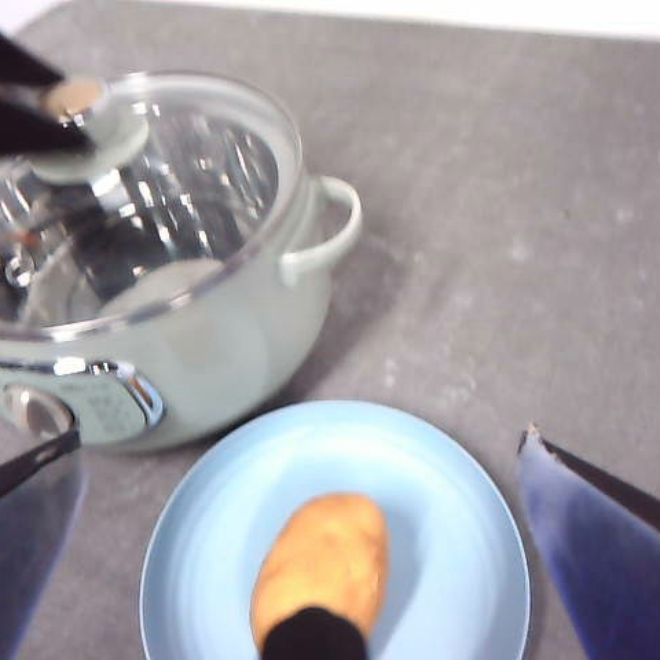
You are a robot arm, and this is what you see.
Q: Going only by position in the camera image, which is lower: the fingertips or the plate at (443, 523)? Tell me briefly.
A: The plate at (443, 523) is lower in the camera image.
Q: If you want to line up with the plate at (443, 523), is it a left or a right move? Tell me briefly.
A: Right.
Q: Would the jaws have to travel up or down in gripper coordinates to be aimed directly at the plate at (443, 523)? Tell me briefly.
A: It's down.
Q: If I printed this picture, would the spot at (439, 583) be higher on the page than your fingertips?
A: No.
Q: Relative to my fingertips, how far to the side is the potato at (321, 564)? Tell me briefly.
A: It's 0.8 centimeters right.
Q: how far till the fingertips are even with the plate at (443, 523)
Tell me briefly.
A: 17.2 centimeters or so.
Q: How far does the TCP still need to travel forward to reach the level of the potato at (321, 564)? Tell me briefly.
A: 11.6 centimeters along the approach axis.
